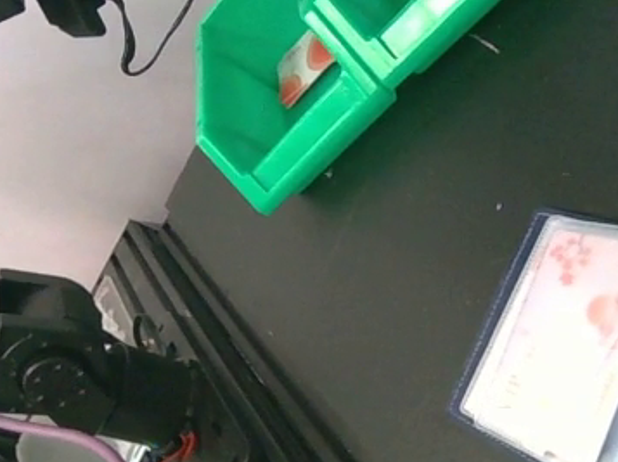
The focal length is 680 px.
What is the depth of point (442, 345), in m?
0.333
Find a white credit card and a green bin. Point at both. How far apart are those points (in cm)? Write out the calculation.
White credit card: at (556, 369), depth ≈ 26.9 cm
Green bin: at (399, 25), depth ≈ 38.0 cm
Difference in the image plane ≈ 18.7 cm
Depth difference = 38.0 - 26.9 = 11.1 cm
Total distance = sqrt(difference in the image plane^2 + depth difference^2) = sqrt(18.7^2 + 11.1^2) = 21.7 cm
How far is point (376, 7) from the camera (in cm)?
43.1
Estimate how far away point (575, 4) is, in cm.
34.2
